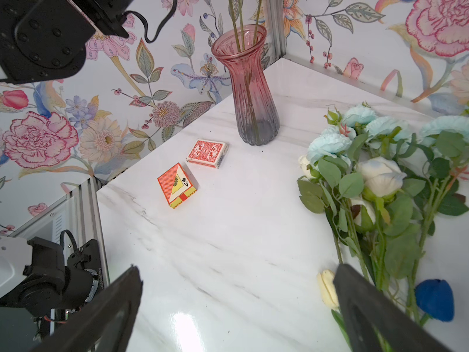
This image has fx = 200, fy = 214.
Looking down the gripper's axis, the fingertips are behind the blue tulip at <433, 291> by 9 centimetres.
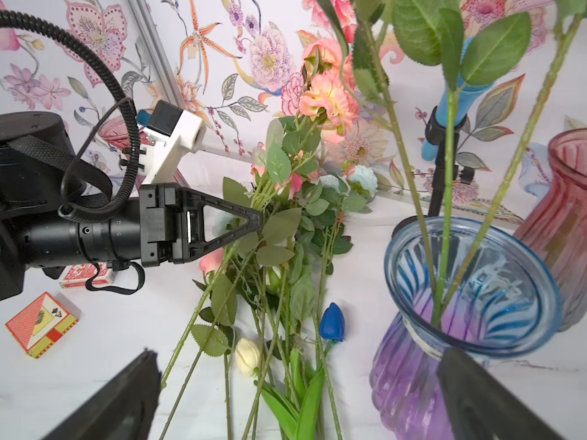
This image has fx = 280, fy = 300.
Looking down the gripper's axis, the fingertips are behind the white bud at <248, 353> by 18 centimetres.
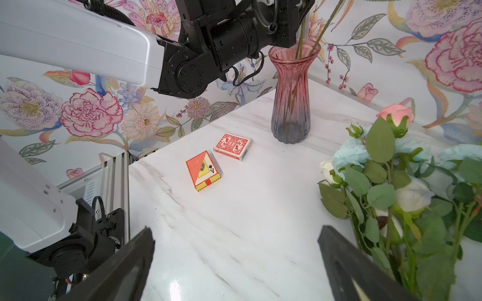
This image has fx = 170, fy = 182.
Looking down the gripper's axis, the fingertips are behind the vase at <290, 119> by 33 centimetres.
